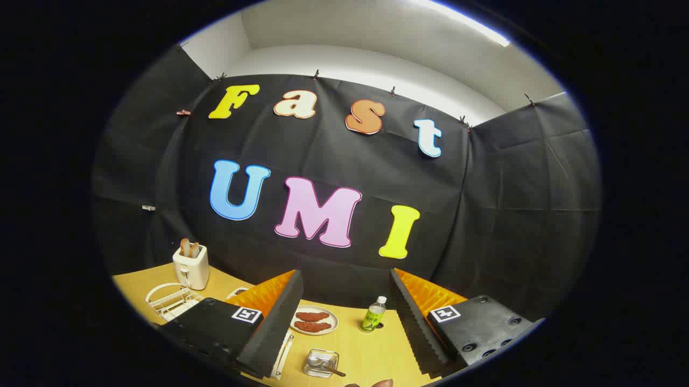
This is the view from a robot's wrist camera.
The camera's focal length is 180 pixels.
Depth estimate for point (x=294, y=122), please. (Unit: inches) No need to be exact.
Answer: roughly 30 in
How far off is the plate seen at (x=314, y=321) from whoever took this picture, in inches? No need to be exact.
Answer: roughly 19 in
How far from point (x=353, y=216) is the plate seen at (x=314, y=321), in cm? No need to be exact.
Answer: roughly 53 cm
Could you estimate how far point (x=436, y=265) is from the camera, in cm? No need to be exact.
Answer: roughly 84 cm
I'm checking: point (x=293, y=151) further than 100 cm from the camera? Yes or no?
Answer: no
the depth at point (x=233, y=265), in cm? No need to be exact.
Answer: roughly 68 cm
